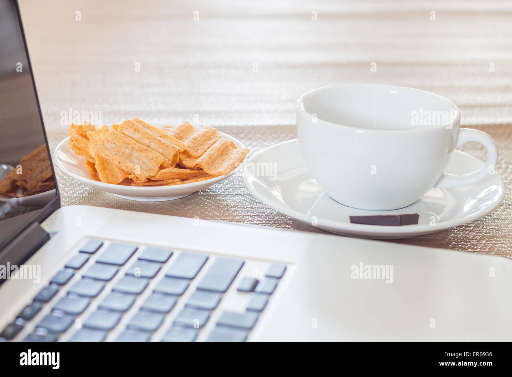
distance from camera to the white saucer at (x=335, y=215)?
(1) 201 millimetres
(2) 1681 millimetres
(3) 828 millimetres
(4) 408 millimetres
(4)

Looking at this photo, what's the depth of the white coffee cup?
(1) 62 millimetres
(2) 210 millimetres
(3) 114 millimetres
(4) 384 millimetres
(4)

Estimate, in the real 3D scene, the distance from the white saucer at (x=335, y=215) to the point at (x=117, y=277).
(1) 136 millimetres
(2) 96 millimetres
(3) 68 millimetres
(1)

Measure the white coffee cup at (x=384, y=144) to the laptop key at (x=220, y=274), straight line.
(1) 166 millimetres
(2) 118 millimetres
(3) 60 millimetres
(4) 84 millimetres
(2)

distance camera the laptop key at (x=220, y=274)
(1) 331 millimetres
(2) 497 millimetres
(1)

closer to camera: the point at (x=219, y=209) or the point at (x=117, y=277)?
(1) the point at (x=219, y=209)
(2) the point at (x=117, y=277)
(2)

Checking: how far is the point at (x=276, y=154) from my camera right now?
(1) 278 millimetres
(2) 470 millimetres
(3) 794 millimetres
(2)

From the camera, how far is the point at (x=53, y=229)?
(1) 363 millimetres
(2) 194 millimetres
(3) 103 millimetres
(1)

